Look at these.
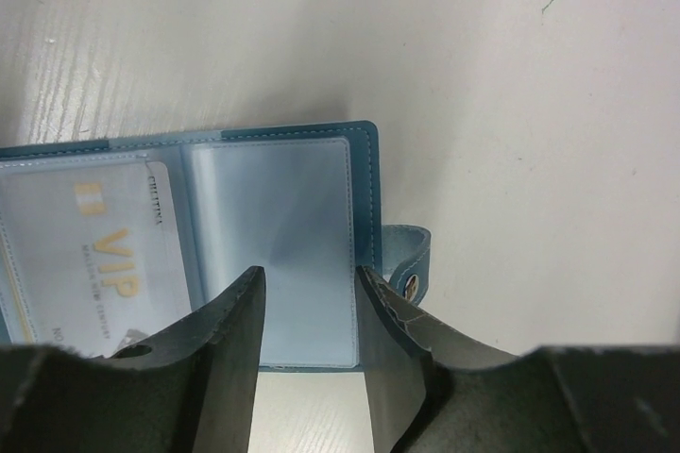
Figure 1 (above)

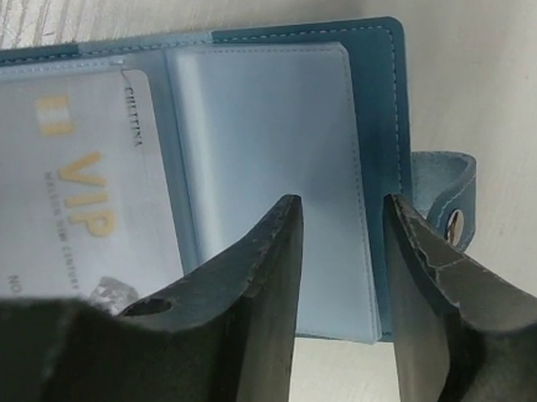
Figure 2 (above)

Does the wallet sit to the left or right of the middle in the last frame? left
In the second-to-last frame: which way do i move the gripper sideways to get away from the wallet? right
